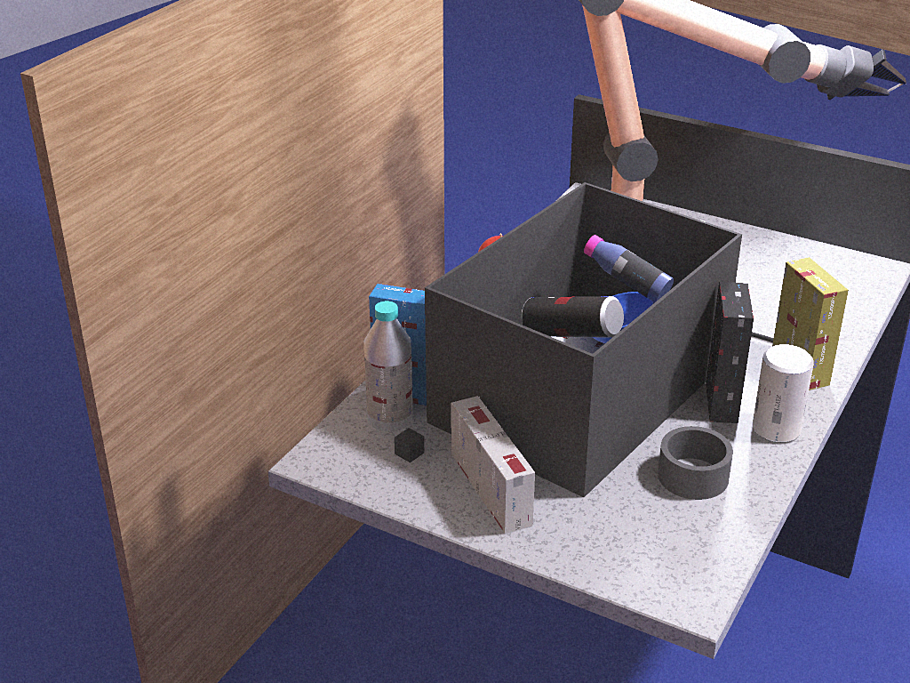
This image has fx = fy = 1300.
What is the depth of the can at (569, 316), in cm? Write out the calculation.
Real size ~ 13.9 cm
Endpoints: (521, 316), (623, 316)
Size in the image = 623 - 521 = 102 px
Depth = focal length * real size / size in the image = 1300 * 13.9 / 102 = 177.2 cm
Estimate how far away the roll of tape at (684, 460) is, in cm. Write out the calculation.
Real size ~ 8.9 cm
Endpoints: (660, 457), (730, 468)
Size in the image = sqrt((730 - 660)**2 + (468 - 457)**2) = 71 px
Depth = focal length * real size / size in the image = 1300 * 8.9 / 71 = 163.0 cm
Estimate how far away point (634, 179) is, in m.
2.160
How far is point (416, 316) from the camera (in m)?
1.756
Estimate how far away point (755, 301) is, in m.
2.067
